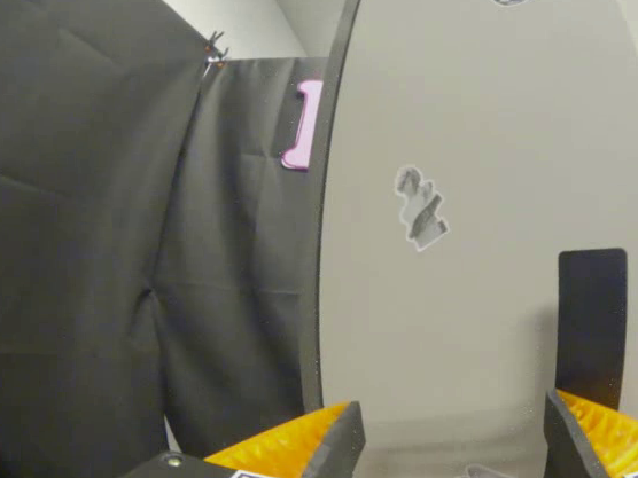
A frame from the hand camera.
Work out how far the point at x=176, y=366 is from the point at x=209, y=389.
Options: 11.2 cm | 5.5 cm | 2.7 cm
11.2 cm
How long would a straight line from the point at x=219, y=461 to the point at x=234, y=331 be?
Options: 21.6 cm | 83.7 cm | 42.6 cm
83.7 cm
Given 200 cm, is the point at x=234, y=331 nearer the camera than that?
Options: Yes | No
Yes
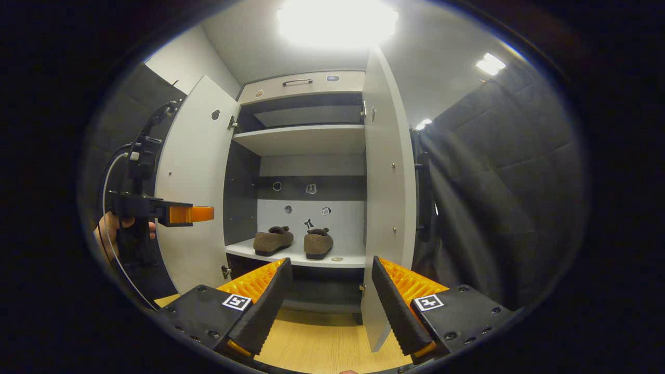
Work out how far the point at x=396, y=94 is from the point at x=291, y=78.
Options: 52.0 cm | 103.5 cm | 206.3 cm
52.0 cm
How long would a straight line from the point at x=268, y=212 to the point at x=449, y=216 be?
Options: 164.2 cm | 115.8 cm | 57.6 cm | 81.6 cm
115.8 cm
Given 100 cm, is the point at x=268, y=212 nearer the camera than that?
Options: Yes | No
Yes
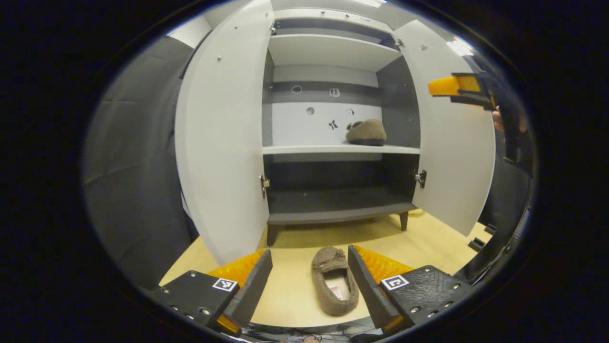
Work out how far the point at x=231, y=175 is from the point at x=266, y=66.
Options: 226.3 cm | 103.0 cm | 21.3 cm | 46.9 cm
46.9 cm
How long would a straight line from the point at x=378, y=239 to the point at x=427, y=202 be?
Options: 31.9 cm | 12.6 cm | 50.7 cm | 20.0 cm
20.0 cm
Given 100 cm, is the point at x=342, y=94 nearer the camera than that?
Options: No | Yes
Yes
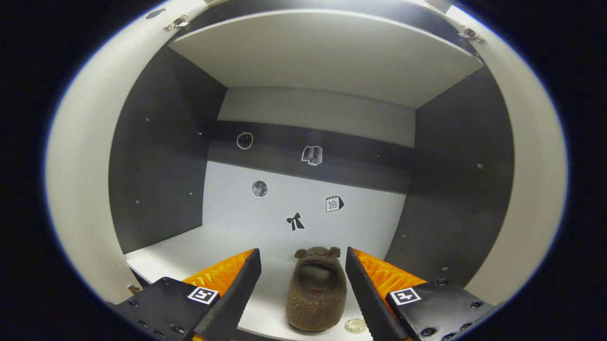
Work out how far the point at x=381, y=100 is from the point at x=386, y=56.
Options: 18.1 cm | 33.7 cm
18.1 cm
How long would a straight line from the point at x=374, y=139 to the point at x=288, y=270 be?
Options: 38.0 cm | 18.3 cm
38.0 cm
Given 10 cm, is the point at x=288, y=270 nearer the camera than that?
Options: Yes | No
No
